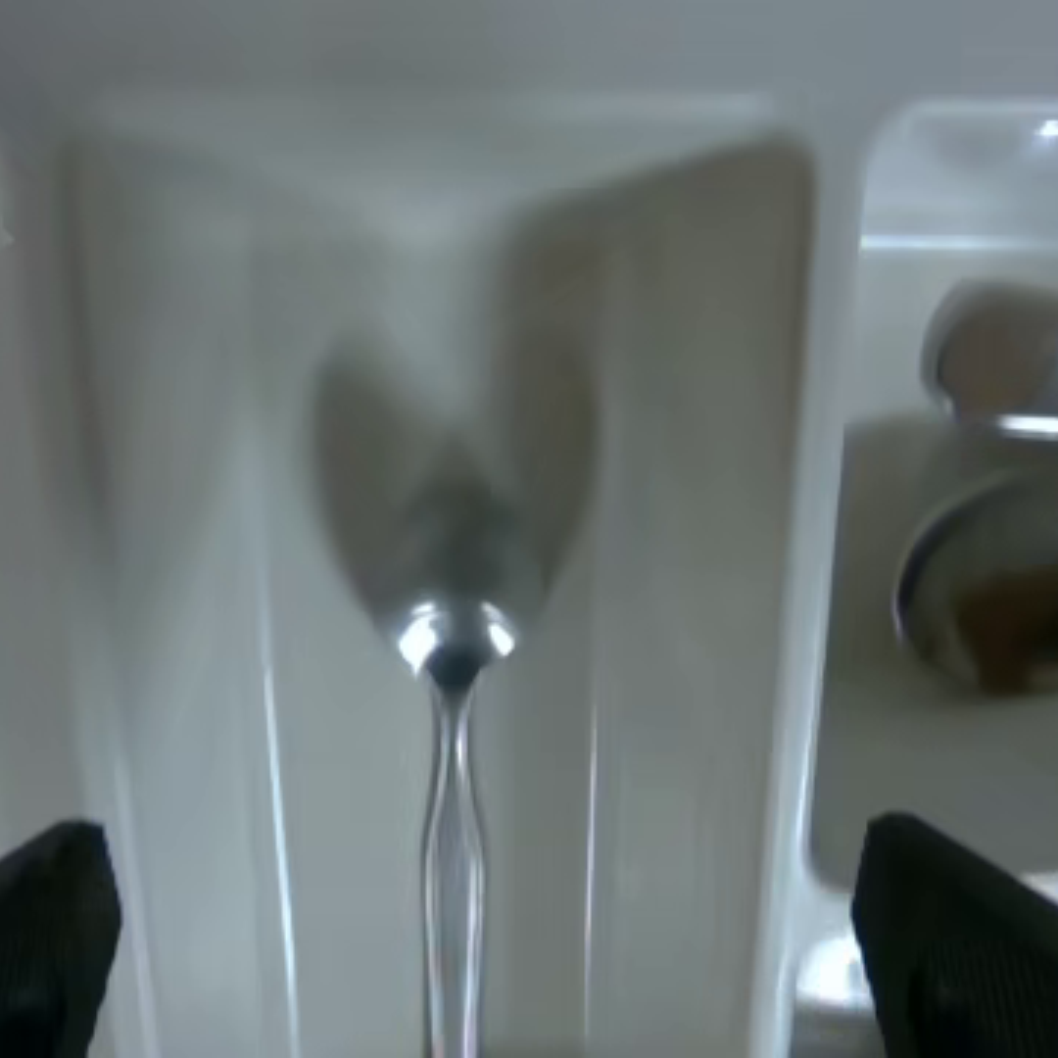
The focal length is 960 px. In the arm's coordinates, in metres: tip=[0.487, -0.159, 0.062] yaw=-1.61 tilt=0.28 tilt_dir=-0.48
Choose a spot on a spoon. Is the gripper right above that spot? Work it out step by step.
Spoon: pixel (468, 574)
Spot straight below the gripper: (441, 661)
Gap right in the image ≈ 0.004 m
Gap up in the image ≈ 0.013 m
Image right, in the arm's axes = (cos(yaw), sin(yaw)) = (cos(-1.61), sin(-1.61)) = (-0.039, -0.999)
Image up, in the arm's axes = (-sin(yaw), cos(yaw)) = (0.999, -0.039)
Move = gap right × image right + gap up × image up = 0.004 × (-0.039, -0.999) + 0.013 × (0.999, -0.039) = (0.013, -0.005) m
New position = tip + move = (0.487, -0.159) + (0.013, -0.005) = (0.500, -0.164) m
Distance to move = √(0.013² + (-0.005)²) = 0.014 m
Lined up (within 0.02 m)? 0.014 < 0.02, so yes
